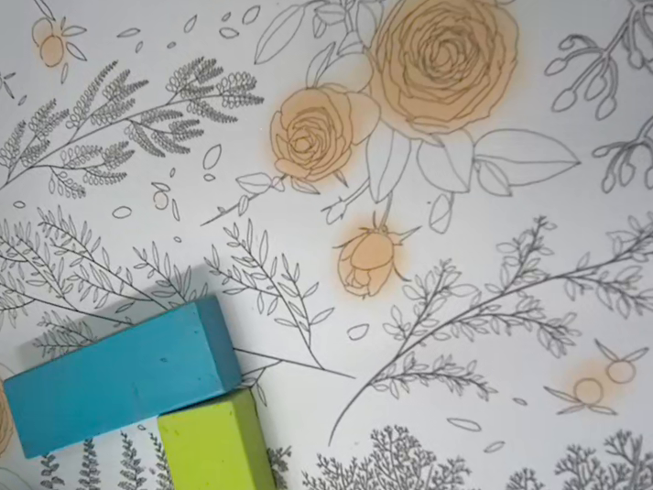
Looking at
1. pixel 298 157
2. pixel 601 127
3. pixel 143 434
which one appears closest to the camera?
pixel 601 127

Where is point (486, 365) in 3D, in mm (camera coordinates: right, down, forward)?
(43, 32, 180)

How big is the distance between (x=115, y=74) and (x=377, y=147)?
95 millimetres

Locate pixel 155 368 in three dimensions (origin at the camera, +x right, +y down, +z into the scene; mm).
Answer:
(-57, 38, 193)

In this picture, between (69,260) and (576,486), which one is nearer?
(576,486)

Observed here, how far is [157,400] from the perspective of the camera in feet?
0.64

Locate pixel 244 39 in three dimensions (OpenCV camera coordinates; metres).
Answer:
(-0.027, -0.059, 0.196)

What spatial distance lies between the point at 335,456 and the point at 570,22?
0.13 meters

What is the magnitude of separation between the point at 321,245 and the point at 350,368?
0.04 m

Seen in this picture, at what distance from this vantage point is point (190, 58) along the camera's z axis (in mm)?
201

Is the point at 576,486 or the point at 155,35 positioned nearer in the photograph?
the point at 576,486

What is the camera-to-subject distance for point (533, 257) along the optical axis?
0.18 m

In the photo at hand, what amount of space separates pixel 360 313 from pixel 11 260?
13.9cm

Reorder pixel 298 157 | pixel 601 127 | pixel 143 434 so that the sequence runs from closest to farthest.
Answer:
pixel 601 127
pixel 298 157
pixel 143 434

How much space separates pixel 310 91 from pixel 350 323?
6.7 centimetres

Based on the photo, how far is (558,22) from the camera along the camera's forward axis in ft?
0.57

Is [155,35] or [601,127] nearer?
[601,127]

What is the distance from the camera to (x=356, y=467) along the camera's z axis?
191 millimetres

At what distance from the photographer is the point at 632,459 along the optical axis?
0.562 feet

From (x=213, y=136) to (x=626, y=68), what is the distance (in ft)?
0.38

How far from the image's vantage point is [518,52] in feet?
0.57

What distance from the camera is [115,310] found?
0.701 feet

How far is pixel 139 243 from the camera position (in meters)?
0.21
